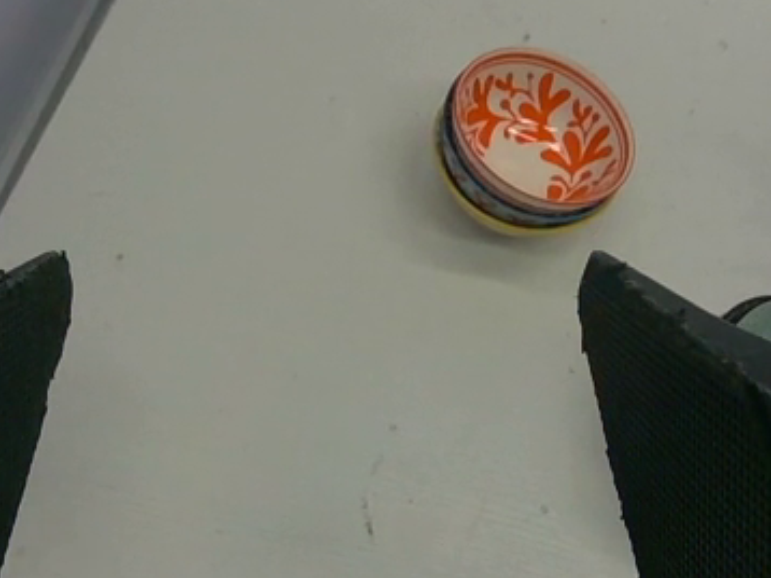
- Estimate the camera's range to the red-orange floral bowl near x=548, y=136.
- 55.0 cm
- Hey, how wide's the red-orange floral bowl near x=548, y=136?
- 11.8 cm
